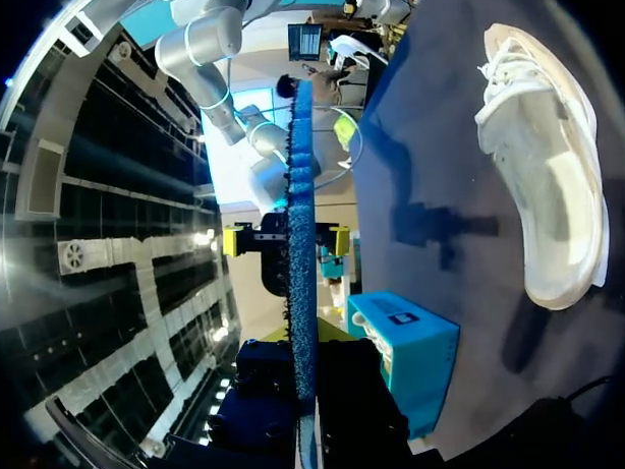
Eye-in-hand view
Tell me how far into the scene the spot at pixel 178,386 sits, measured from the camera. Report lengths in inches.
145.2in.

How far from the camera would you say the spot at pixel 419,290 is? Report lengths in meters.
0.448m.

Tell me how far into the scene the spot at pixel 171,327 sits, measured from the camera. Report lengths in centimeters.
412.2cm.

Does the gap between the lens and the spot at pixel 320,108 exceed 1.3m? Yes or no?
Yes.

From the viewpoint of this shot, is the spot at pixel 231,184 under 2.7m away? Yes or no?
Yes.

